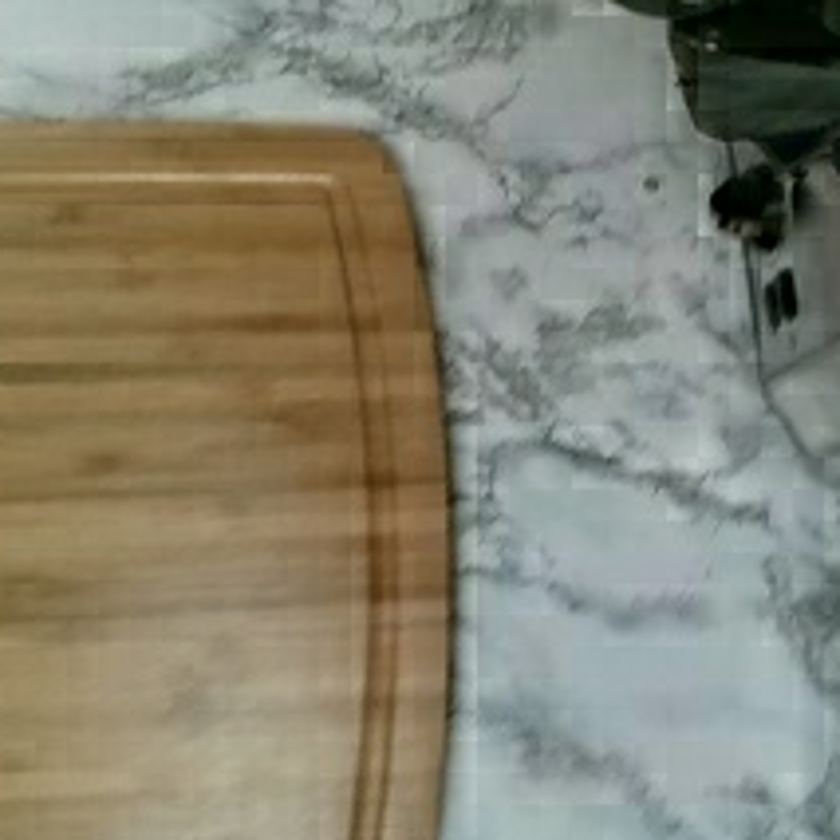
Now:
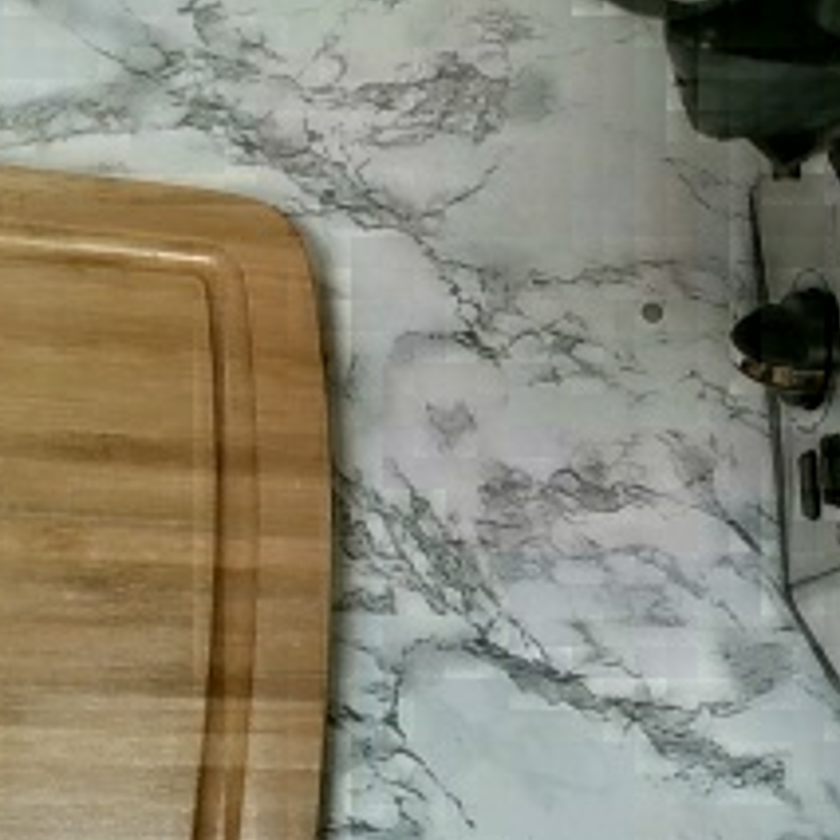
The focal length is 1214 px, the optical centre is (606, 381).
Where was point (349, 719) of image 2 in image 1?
[461, 499]
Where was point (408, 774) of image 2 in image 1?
[505, 533]
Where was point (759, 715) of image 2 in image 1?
[748, 475]
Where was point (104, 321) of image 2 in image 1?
[256, 231]
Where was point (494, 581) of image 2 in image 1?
[552, 396]
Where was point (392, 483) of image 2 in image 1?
[472, 331]
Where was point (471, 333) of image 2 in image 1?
[517, 213]
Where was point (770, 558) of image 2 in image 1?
[750, 363]
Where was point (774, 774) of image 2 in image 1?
[762, 515]
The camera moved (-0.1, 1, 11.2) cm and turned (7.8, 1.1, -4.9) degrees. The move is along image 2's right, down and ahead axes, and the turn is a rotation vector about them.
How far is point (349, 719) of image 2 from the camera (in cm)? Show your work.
Match in image 1: (461, 499)
Lens distortion: small
With the camera's turn undone = (461, 499) rotated by (-7.8, -1.1, 4.9) degrees = (417, 655)
Disparity in x = 417 - 349 = 68 px
Pixels from centre = 417 - 606 = -189 px
Depth = (focal length × move right - pixels from centre × move ahead) / disparity = (1214 × (-0.1) - (-189) × 11.2) / 68 = (-121.4 - (-2116.8)) / 68 = 1995.4 / 68 = 29.3 cm
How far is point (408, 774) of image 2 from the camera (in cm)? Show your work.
Match in image 1: (505, 533)
Lens distortion: small
With the camera's turn undone = (505, 533) rotated by (-7.8, -1.1, 4.9) degrees = (458, 695)
Disparity in y = 695 - 774 = -79 px
Pixels from centre = 695 - 381 = 314 px
Depth = (focal length × move down - pixels from centre × move ahead) / disparity = (1214 × 1 - 314 × 11.2) / (-79) = (1214 - 3516.8) / (-79) = -2302.8 / (-79) = 29.1 cm
